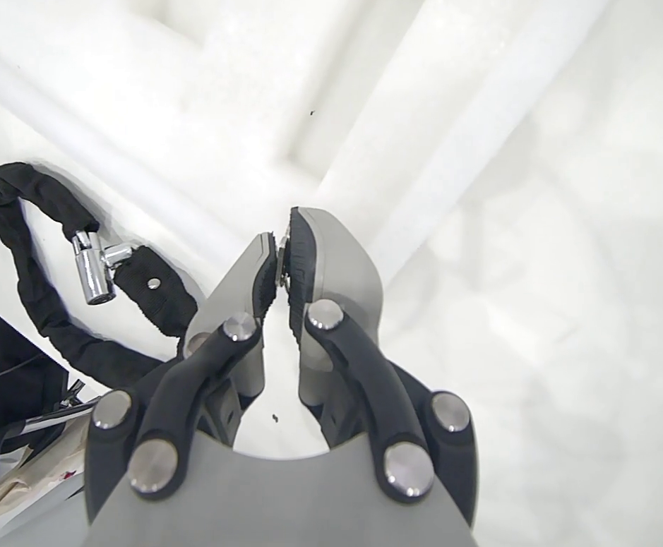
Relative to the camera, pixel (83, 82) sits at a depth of 5.6 inches.
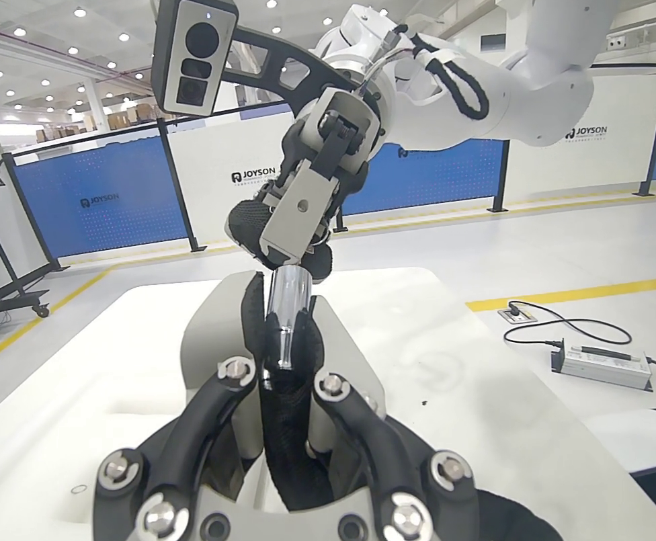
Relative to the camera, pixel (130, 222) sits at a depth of 117.7 inches.
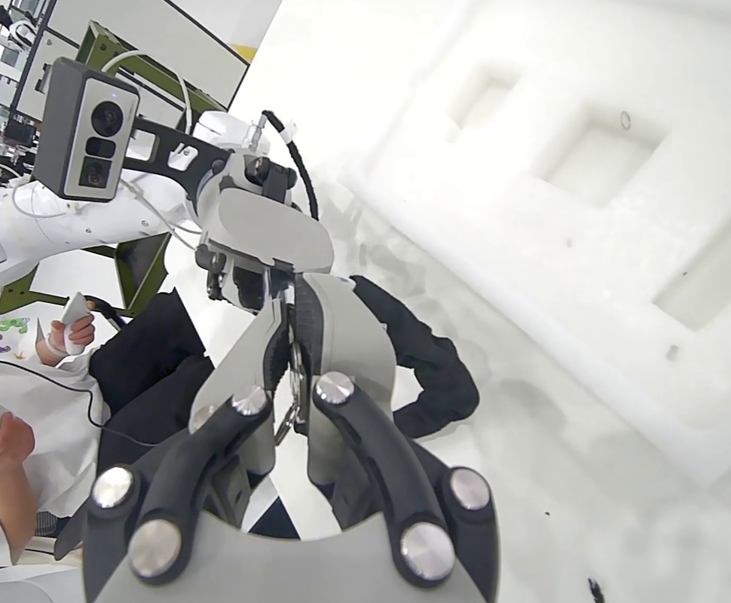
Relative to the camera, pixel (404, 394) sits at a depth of 11.6 inches.
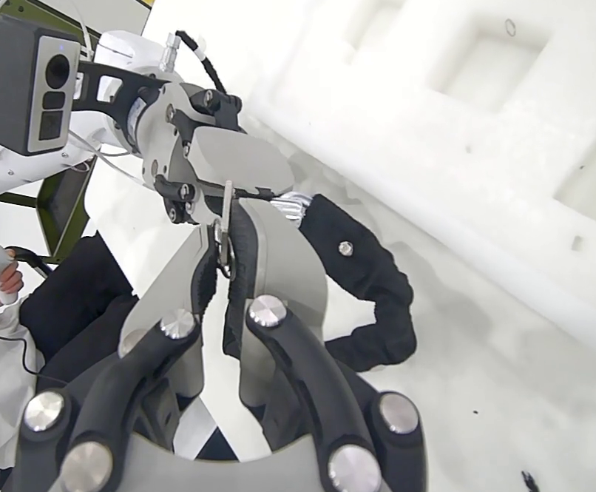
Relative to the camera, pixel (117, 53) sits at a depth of 11.0 inches.
